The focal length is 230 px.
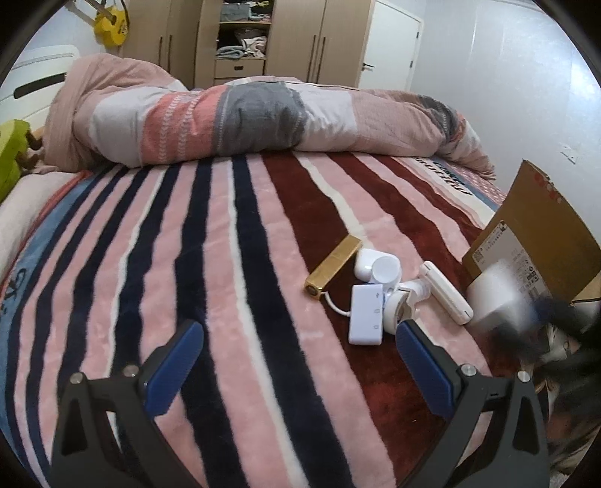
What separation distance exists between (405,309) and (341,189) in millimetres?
242

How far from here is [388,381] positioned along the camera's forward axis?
16.1 centimetres

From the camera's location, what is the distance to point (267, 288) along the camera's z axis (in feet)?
0.70

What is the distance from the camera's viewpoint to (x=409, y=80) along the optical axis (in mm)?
2075

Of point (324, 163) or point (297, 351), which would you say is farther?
point (324, 163)

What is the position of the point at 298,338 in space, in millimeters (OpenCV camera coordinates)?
(-1, 70, 183)

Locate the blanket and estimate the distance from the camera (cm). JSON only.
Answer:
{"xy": [233, 262], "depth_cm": 22.9}

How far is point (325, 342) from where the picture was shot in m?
0.18

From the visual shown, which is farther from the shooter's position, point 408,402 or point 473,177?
point 473,177

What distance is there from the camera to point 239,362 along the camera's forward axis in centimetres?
16.2

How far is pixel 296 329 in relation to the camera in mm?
189

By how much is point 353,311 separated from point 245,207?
20.1 centimetres

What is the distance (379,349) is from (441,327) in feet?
0.28

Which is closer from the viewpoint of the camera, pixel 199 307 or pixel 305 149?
pixel 199 307

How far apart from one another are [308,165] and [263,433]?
17.40 inches

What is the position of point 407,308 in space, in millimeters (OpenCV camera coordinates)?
(99, 50, 193)

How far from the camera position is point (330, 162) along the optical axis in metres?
0.47

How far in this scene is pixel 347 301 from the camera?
0.706ft
